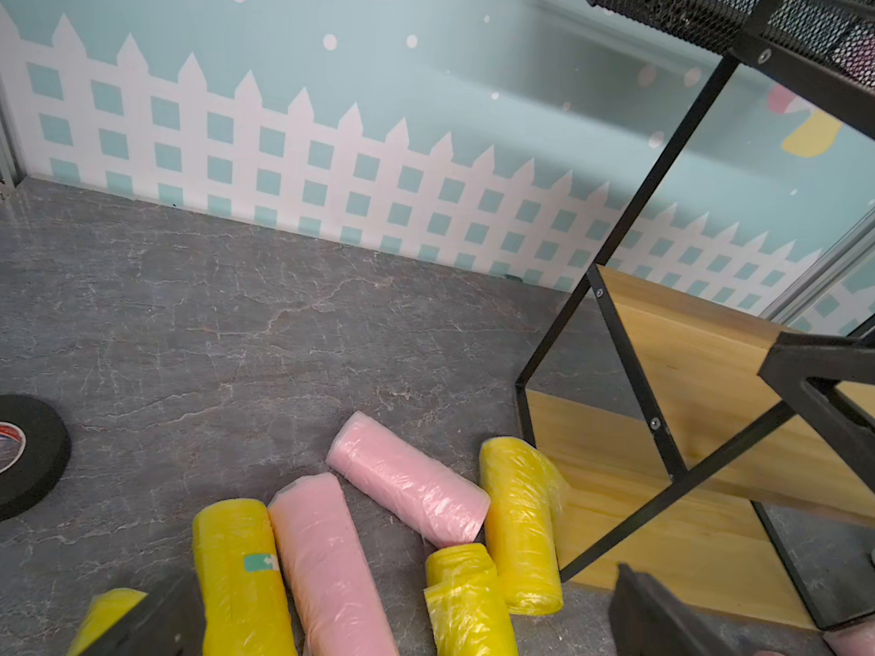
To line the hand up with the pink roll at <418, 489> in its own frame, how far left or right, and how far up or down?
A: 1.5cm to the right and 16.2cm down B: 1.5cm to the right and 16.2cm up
A
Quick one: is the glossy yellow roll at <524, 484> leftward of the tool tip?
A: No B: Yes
A
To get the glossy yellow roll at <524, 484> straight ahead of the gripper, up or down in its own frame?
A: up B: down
B
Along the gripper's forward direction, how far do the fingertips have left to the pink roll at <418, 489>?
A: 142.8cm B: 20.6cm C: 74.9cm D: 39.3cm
B
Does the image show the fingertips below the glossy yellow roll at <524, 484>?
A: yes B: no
A
